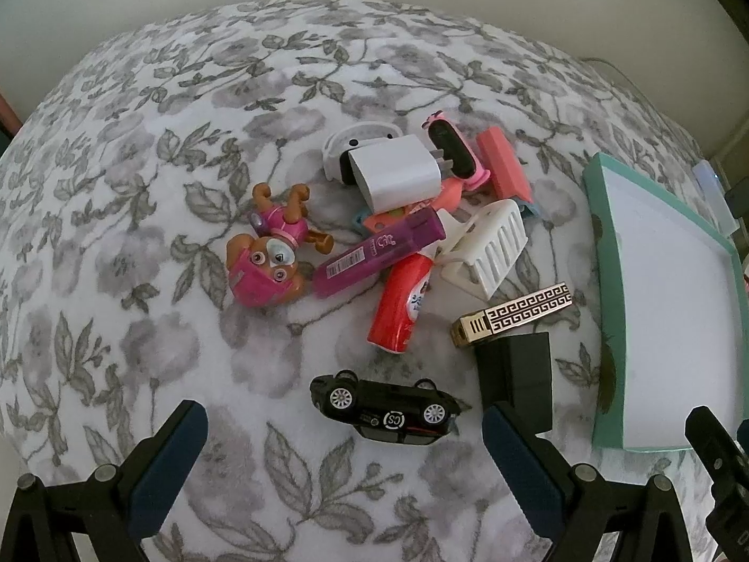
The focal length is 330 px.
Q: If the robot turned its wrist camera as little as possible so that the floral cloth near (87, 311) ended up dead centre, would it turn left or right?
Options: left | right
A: left
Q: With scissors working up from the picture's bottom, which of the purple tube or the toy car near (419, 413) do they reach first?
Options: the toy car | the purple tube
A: the toy car
